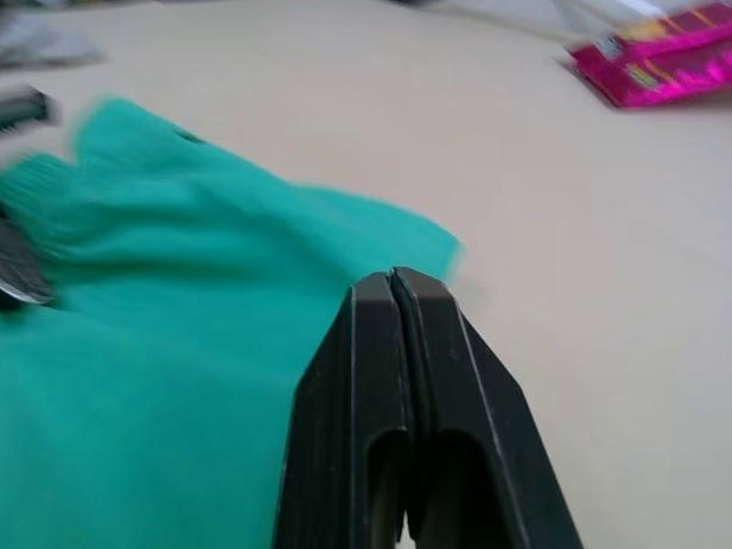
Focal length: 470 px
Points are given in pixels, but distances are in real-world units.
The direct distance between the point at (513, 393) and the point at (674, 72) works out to 40.6 centimetres.
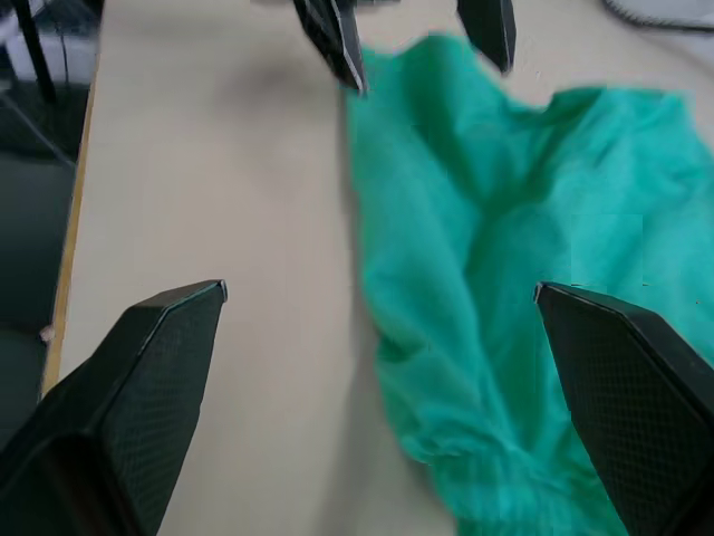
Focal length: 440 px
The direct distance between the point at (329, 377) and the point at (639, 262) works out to 15.4 centimetres.
